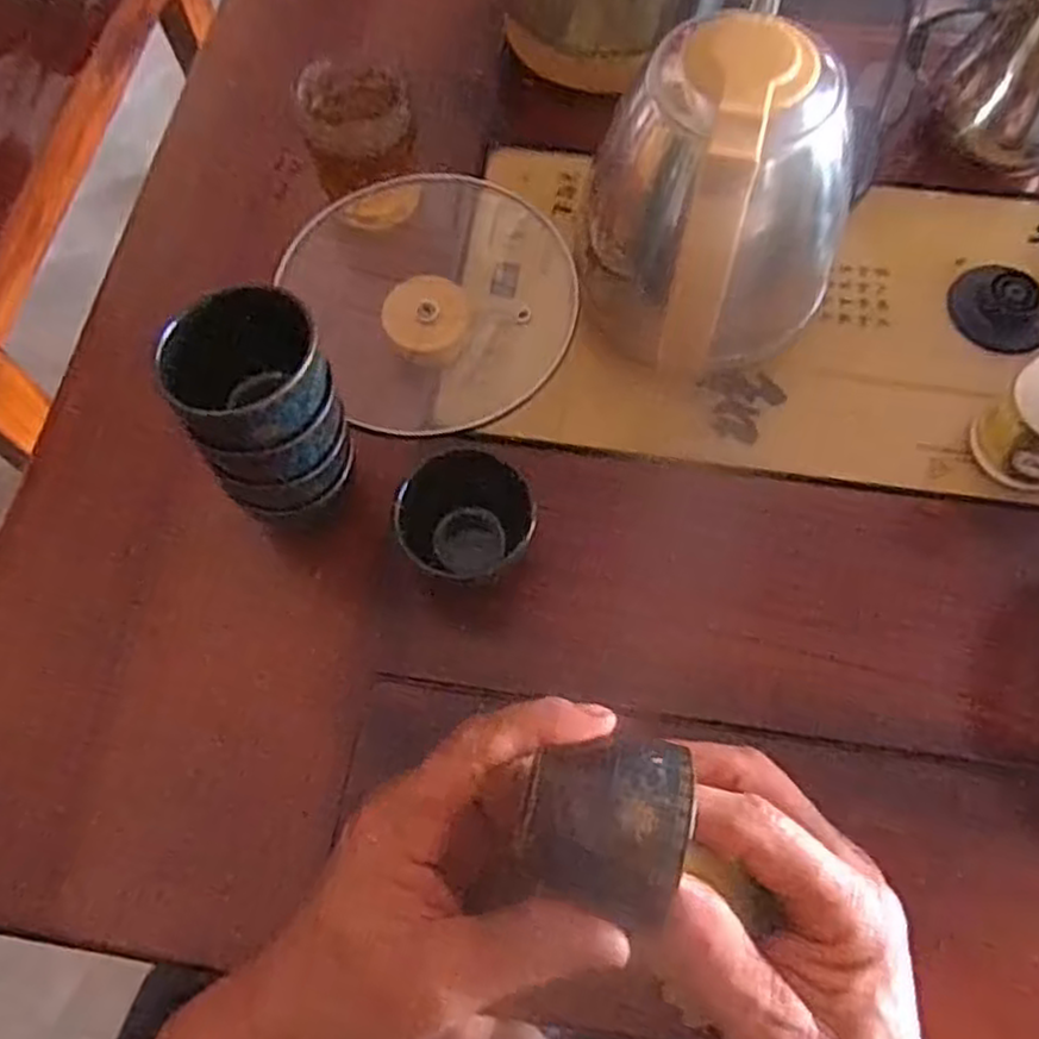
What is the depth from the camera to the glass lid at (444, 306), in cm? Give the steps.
Opposite edges: (273, 282), (578, 282)
True size across the view ≈ 16.3 cm
Size in the image = 578 - 273 = 305 px
Focal length ≈ 850 px
Depth = focal length × true size / size in the image = 850 × 16.3 / 305 = 45.4 cm
